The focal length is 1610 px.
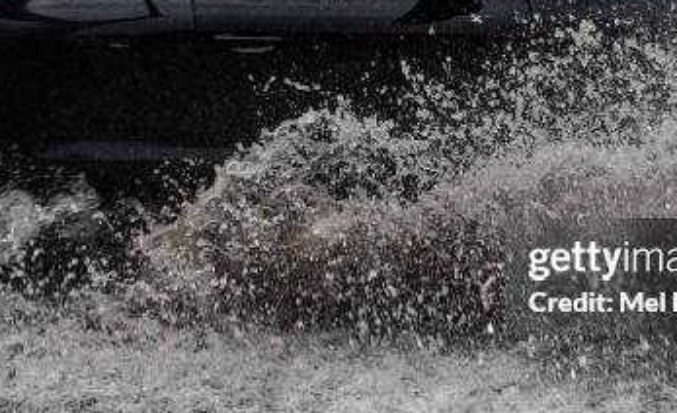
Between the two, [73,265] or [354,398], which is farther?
[73,265]

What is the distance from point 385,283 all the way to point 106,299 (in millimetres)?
1018

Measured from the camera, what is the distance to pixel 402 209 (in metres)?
5.58

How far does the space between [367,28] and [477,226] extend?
784 mm

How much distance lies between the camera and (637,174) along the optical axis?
5.40 metres

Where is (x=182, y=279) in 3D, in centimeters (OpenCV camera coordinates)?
(-56, 26, 583)

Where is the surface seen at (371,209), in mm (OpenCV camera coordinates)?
(115, 10, 5600)

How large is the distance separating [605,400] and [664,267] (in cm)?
44

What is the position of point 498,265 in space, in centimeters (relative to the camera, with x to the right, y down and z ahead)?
(57, 21, 579)

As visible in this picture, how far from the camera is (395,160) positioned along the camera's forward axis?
5.53m

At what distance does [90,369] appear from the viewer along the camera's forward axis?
5.26 metres

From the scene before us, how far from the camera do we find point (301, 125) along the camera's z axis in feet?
18.3

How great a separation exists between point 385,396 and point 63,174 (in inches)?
63.3

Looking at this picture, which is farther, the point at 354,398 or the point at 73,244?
the point at 73,244

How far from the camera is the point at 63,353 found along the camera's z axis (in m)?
5.42

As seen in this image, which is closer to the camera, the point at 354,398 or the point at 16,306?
the point at 354,398

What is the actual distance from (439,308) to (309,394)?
2.93ft

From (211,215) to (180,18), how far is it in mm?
701

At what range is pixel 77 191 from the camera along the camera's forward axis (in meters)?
5.83

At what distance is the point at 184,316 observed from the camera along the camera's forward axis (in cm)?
575

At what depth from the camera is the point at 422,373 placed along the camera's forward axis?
510cm
